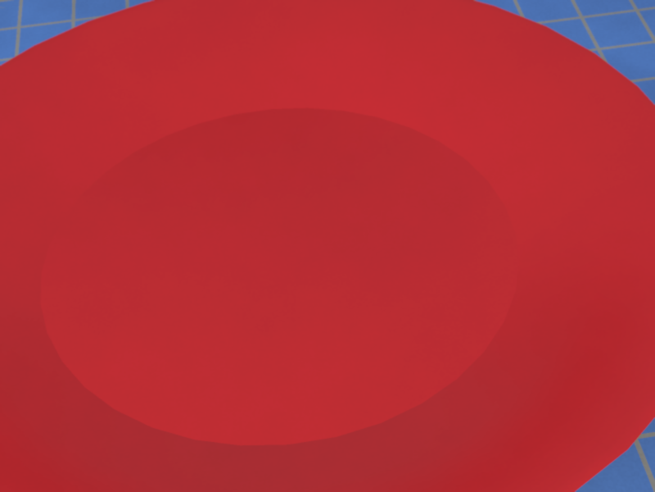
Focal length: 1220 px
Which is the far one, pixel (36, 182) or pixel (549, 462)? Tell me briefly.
Probably pixel (36, 182).
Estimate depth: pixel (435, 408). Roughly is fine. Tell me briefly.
29 cm, roughly.
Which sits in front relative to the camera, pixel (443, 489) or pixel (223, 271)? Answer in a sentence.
That would be pixel (443, 489).
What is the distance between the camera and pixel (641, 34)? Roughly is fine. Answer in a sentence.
Its depth is about 40 cm.
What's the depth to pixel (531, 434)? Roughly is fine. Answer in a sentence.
Its depth is about 27 cm.
